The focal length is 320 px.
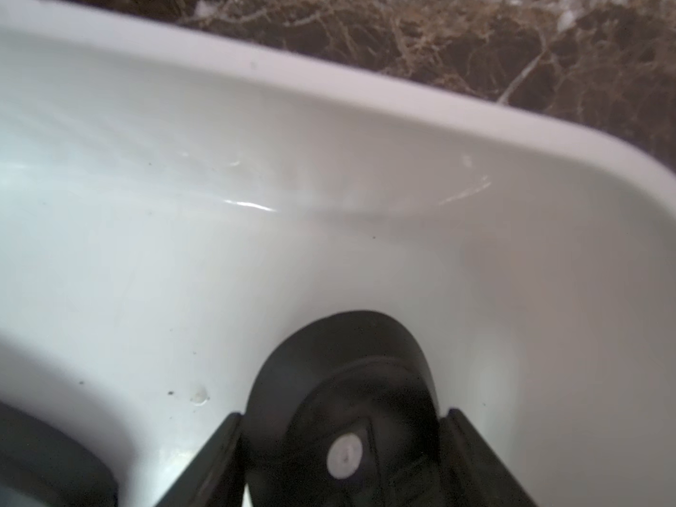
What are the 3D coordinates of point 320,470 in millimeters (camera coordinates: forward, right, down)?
(74, -4, 46)

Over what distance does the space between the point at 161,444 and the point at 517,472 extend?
0.13m

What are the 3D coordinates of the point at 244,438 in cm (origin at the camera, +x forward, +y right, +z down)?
(8.2, -2.4, 4.4)

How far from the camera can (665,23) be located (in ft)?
0.42

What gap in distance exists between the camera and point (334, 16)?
0.12 m

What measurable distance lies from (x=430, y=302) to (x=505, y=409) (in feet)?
0.16

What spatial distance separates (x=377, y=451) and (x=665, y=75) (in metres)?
0.17

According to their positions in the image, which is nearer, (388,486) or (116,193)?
(388,486)

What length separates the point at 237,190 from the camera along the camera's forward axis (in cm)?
11.4

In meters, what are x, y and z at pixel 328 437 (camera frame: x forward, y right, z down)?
(0.074, -0.002, 0.039)

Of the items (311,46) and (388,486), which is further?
(311,46)

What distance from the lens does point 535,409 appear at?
4.92 inches

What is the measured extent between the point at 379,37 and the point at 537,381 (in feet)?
0.45

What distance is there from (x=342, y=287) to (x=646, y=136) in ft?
0.44

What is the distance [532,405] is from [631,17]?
5.85 inches

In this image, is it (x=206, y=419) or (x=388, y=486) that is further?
(x=206, y=419)

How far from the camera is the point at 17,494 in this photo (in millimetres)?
88

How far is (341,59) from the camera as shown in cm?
11.9

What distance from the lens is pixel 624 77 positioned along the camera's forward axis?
0.413 feet

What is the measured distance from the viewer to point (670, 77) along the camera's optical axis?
127mm

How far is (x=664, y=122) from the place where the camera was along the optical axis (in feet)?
0.42
